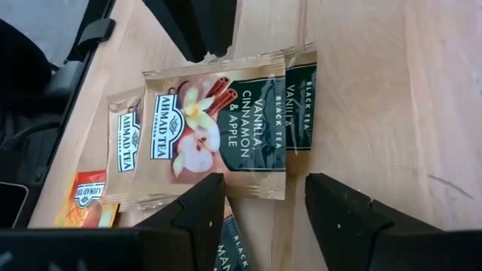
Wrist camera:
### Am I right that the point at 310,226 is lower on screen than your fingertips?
Yes.

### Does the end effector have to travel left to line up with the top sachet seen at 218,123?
Yes

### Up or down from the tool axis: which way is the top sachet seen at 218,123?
Go up.

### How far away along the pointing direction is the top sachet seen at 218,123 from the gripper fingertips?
0.014 m more.

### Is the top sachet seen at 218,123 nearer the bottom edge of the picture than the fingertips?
No.

